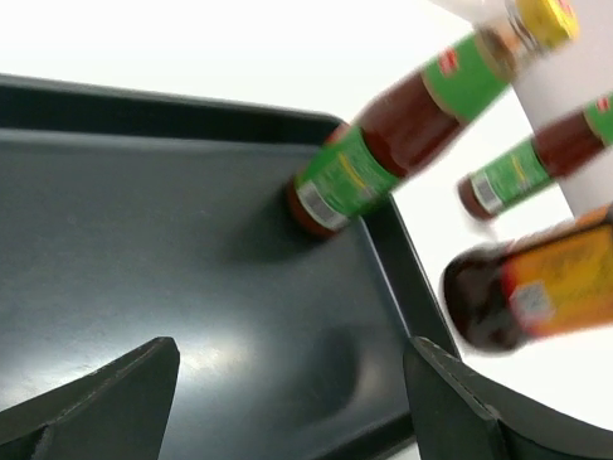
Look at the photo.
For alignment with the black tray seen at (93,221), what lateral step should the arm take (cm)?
Left 10.5 centimetres.

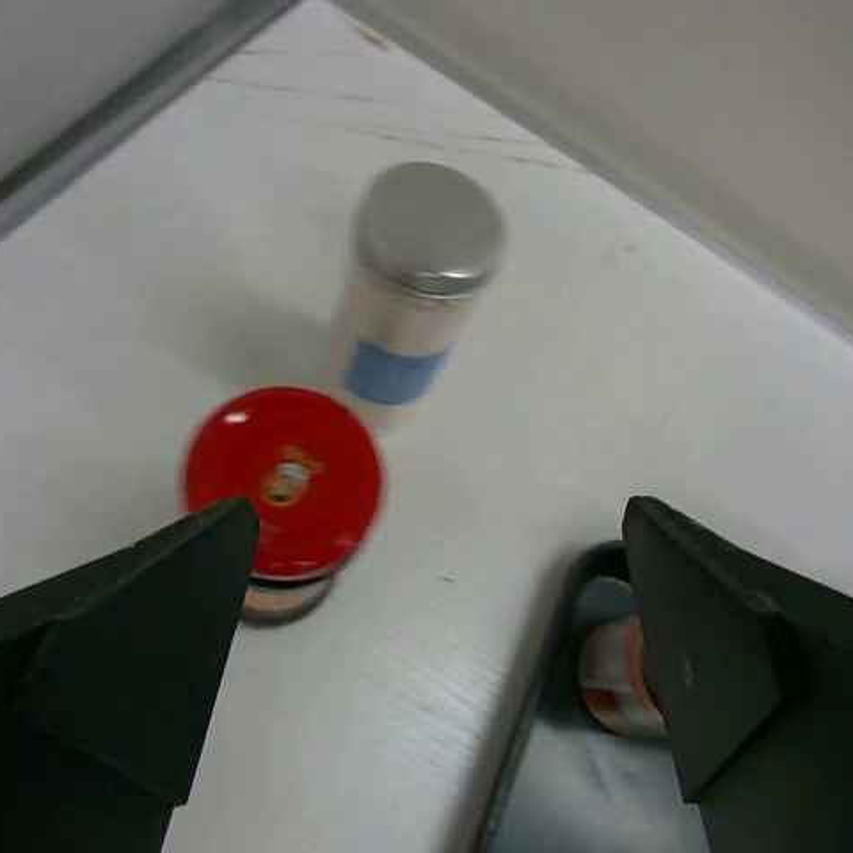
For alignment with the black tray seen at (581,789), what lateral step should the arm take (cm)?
Right 6.6 centimetres.

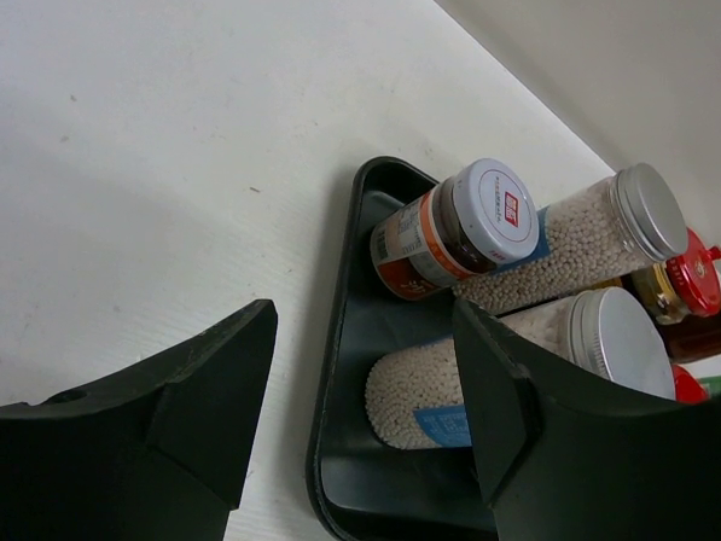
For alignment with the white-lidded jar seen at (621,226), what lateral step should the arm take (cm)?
Right 14.0 centimetres.

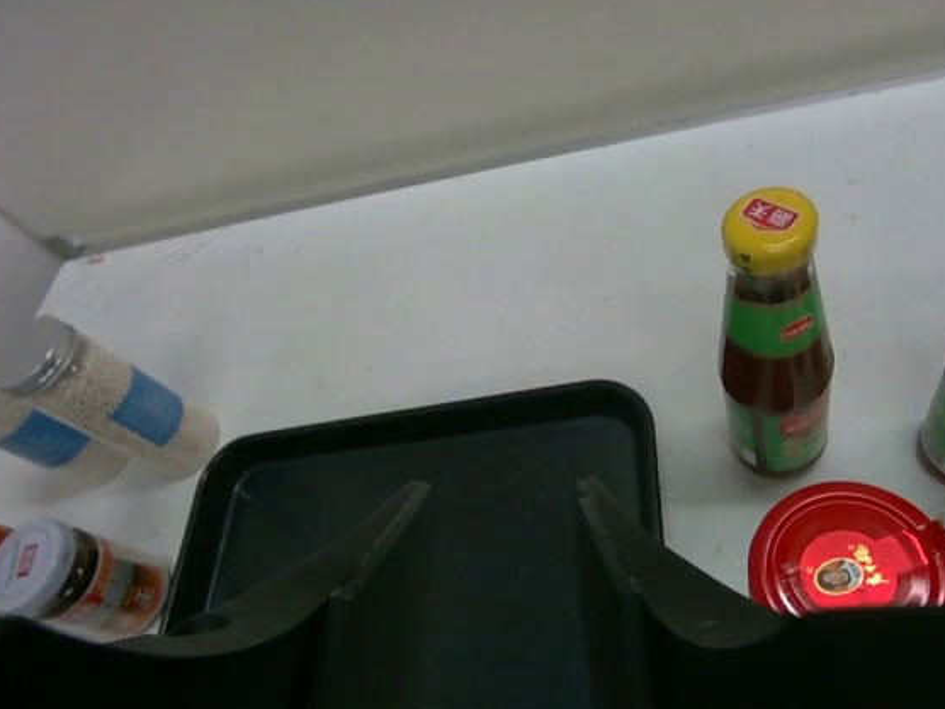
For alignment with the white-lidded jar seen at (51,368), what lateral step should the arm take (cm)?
Left 29.7 centimetres.

